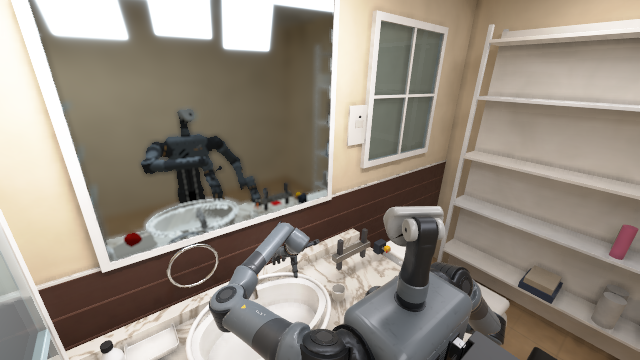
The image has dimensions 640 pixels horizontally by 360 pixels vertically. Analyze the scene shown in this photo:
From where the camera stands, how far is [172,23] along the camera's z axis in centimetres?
101.6

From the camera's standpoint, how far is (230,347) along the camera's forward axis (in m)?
1.07

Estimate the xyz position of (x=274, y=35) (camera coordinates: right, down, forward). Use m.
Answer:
(-0.216, -0.684, 1.268)

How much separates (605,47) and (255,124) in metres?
2.24

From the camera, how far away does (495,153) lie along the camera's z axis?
7.593ft

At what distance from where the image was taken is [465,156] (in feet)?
7.43

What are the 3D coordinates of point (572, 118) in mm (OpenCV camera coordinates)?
(1779, -433, 1885)

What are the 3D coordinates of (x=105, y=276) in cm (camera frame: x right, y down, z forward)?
(-91.6, 41.2, 114.3)

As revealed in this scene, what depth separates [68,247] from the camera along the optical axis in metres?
1.04

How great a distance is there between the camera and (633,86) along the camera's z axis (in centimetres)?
164.1

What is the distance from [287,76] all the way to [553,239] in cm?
212.6

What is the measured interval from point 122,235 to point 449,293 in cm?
123.9

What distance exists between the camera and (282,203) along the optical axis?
62.85 inches

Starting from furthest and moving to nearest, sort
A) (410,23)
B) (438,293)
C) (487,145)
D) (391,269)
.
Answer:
(487,145)
(410,23)
(391,269)
(438,293)

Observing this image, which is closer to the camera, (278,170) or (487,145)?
(278,170)

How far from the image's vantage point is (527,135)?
2.11 m

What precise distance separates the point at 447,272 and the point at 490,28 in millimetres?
2018

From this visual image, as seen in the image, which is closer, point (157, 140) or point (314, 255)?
point (157, 140)

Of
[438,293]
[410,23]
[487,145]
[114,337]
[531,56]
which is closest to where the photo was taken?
[438,293]

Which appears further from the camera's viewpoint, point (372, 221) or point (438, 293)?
point (372, 221)

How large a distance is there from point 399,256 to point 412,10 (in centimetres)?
163.3

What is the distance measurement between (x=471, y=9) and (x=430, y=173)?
142.7 centimetres

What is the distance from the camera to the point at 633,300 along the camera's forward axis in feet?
6.00
